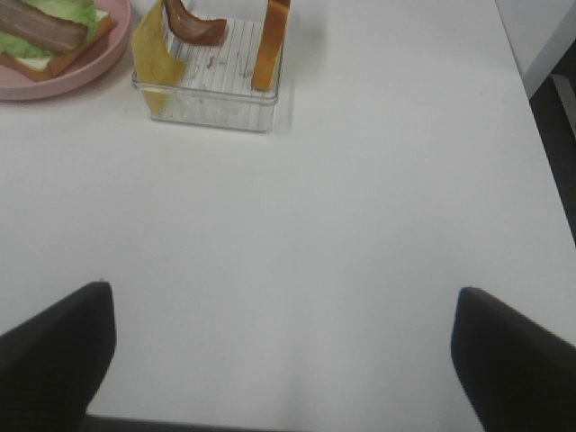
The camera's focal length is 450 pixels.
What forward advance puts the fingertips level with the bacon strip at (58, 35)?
0.378 m
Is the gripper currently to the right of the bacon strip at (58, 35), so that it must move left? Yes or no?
Yes
